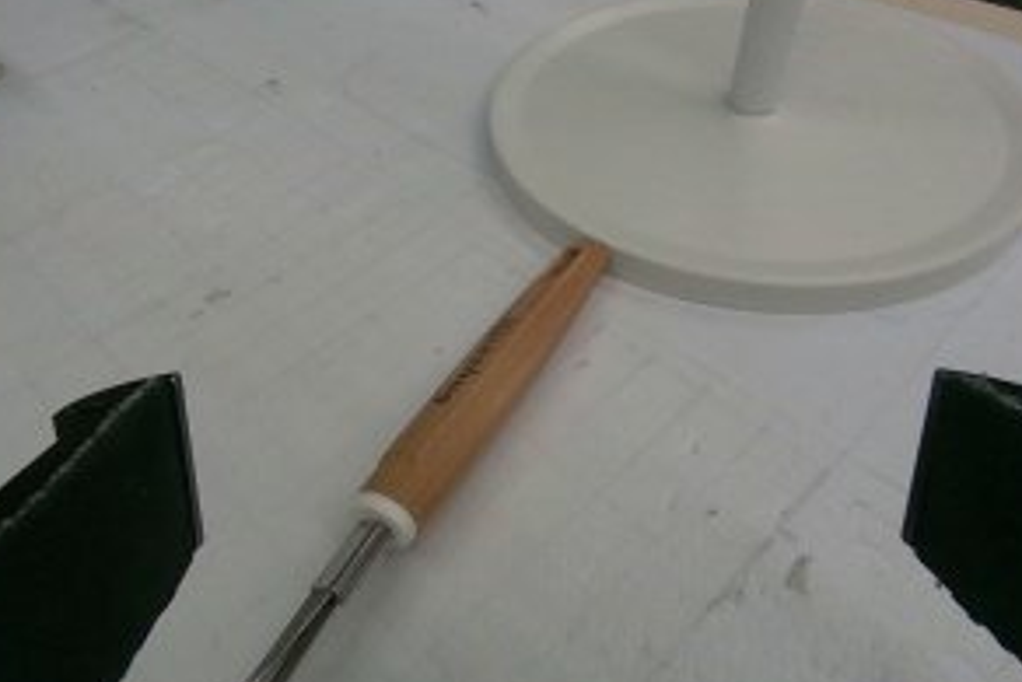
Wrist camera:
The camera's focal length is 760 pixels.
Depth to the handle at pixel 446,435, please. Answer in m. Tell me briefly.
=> The handle at pixel 446,435 appears at a camera distance of 0.195 m.
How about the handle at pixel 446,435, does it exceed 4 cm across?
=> No.
